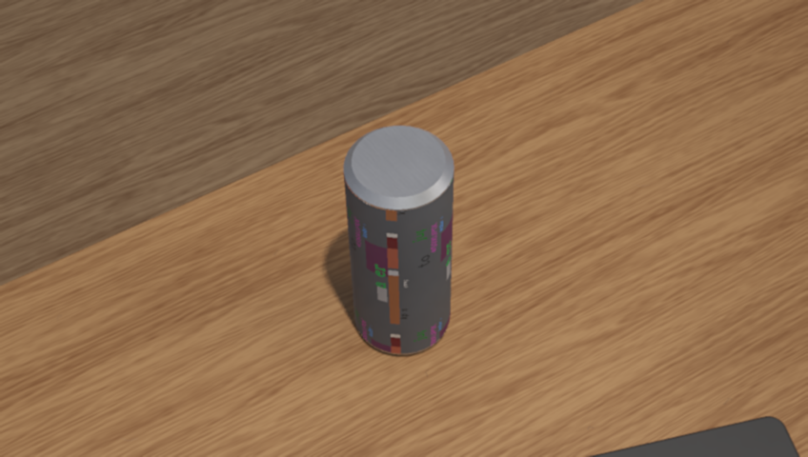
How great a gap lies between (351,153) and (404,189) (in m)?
0.035

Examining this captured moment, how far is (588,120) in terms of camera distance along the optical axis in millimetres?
827

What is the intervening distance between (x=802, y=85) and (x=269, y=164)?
1.003 metres

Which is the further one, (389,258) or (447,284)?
(447,284)

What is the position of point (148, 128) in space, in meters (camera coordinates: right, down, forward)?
(-0.346, -0.136, 1.792)

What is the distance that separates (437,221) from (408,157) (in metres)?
0.034

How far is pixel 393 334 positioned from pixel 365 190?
0.111 m

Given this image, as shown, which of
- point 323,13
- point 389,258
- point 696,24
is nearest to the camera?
point 389,258

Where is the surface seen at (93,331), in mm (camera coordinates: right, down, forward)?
(-172, 57, 735)

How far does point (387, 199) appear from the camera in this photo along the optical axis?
0.619 m

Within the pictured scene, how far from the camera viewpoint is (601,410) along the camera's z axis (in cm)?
70.0

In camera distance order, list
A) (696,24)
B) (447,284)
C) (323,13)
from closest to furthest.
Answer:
(447,284)
(696,24)
(323,13)

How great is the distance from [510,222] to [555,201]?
3.1cm

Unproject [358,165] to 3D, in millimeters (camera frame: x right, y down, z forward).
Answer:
(-22, -30, 631)

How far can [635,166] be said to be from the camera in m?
0.804

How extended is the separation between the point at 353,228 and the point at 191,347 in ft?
0.448

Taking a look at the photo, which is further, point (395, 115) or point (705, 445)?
point (395, 115)

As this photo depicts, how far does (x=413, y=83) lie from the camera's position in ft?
6.025

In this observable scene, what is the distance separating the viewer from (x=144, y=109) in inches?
71.35

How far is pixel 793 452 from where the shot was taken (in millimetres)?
670

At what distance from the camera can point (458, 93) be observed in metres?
0.843

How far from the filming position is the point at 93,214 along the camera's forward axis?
5.579ft

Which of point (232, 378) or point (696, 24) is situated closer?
point (232, 378)
